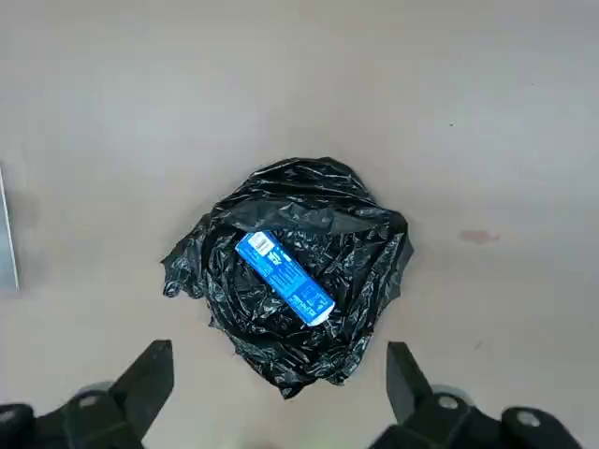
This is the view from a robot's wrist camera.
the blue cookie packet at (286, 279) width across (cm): 5.6
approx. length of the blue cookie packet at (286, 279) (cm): 18.9
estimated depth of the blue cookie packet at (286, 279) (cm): 57.2
